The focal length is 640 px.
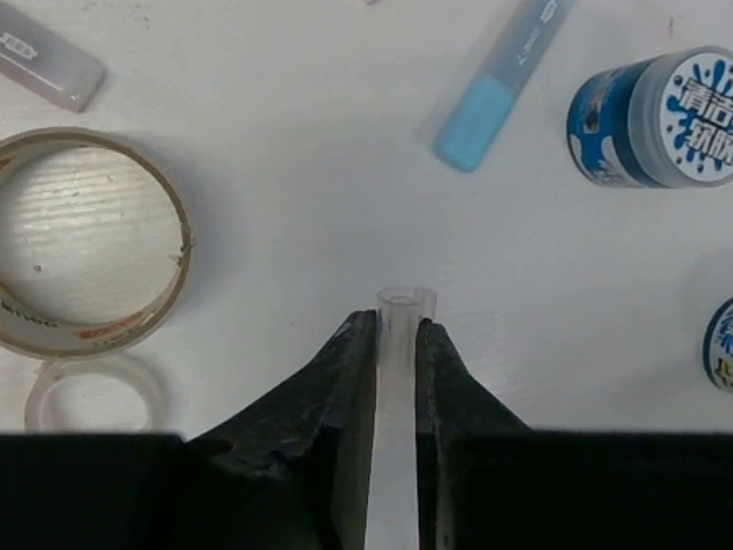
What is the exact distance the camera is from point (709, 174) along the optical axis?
0.277 m

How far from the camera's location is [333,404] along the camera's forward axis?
94mm

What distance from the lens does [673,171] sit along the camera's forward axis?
27.6 centimetres

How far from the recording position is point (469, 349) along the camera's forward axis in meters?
0.334

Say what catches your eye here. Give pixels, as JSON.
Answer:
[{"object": "clear stick", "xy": [404, 301]}]

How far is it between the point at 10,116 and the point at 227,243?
9.8 cm

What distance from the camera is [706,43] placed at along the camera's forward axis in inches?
13.72

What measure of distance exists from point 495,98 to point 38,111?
199 millimetres

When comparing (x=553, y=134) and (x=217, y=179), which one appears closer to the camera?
(x=217, y=179)

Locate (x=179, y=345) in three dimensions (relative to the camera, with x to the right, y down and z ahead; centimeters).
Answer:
(-8.3, 3.2, 29.5)

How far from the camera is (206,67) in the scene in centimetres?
28.2

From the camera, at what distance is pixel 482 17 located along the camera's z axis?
0.312 metres

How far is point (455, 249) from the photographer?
324mm

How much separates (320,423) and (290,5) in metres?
0.248

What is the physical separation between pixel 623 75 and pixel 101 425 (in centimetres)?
28.9

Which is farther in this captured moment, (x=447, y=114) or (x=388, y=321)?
(x=447, y=114)

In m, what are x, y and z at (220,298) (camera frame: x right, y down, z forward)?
(-0.065, 0.011, 0.297)

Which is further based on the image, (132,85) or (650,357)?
(650,357)
